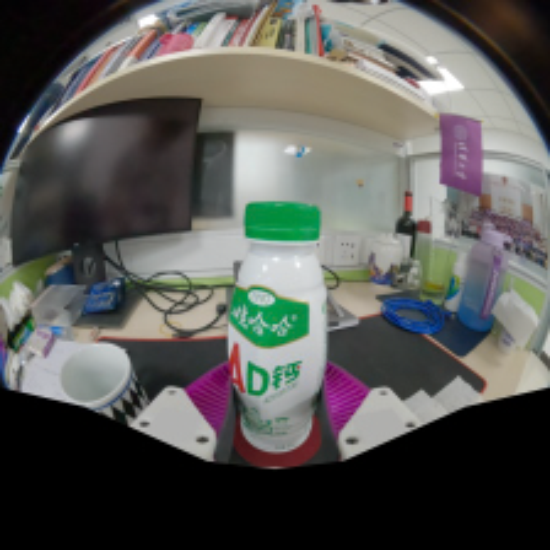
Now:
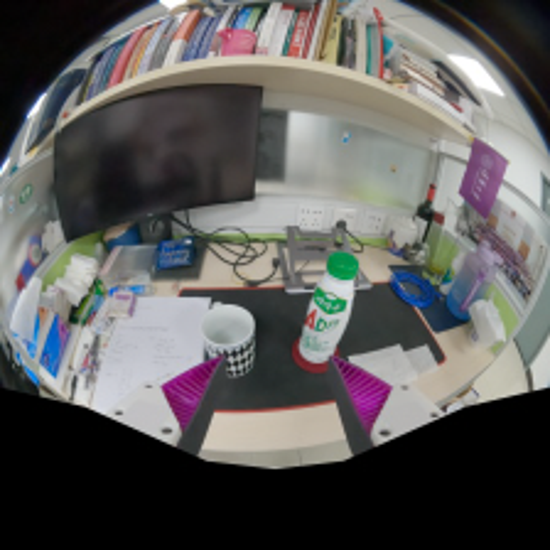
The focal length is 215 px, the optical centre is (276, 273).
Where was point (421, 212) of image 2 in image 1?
[401, 228]
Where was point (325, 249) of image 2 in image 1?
hidden
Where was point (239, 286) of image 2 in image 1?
[167, 337]
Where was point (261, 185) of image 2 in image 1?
[204, 216]
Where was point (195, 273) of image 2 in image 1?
[118, 321]
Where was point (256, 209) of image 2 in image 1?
[199, 246]
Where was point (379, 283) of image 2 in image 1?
[368, 317]
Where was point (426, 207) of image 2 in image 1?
[405, 220]
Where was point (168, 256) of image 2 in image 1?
[94, 299]
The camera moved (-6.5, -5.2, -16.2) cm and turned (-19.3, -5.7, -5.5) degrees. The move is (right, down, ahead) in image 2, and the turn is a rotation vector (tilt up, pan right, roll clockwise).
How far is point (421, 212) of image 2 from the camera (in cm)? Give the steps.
Same point in image 1: (401, 228)
Lens distortion: too large to triangulate
Depth ≈ 61.0 cm
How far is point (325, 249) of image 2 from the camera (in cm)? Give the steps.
Same point in image 1: hidden, so can't triangulate
Depth ≈ 57.7 cm
